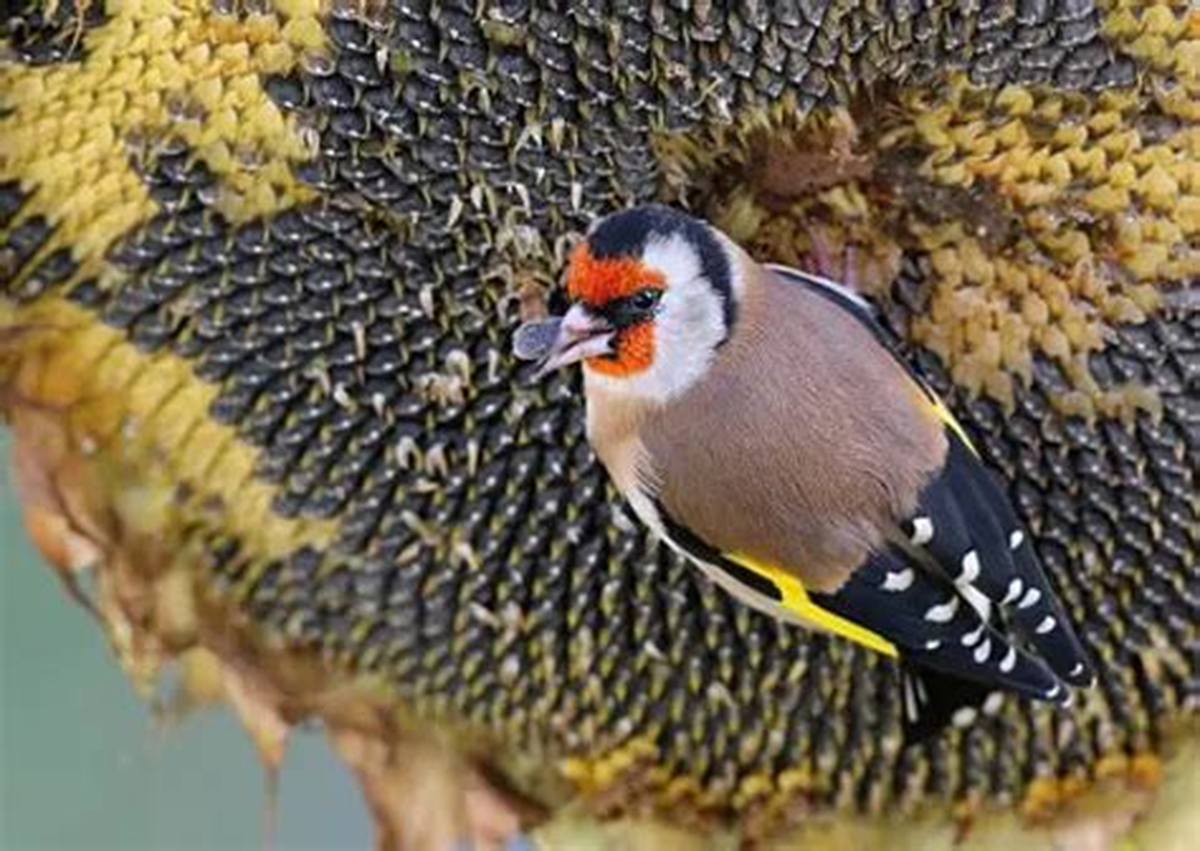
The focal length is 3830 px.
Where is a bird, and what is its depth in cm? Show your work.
Location: (803, 462)
Edges: (575, 249), (1067, 705)
Apparent span = sqrt((1067 - 575)^2 + (705 - 249)^2) = 671 px
Physical span ≈ 10.2 cm
Depth = focal length * physical span / apparent span = 3830 * 10.2 / 671 = 58.2 cm
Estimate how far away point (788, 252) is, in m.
0.605
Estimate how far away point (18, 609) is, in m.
0.675
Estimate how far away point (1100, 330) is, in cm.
60.6
